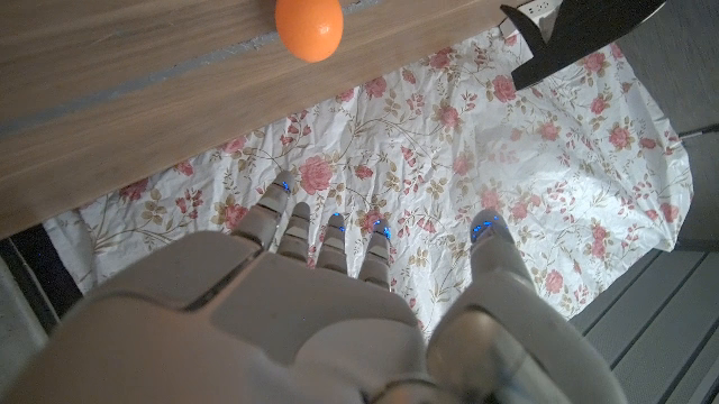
From the camera, how far is the surface at <248, 196> in centimeters? -> 54.8
How far away does the surface at <599, 239> sit from the point where this was shot in centimeters? -> 76.4
For the log: distance between the surface at <610, 30> and the surface at <248, 196> in centimeters? -> 56.7
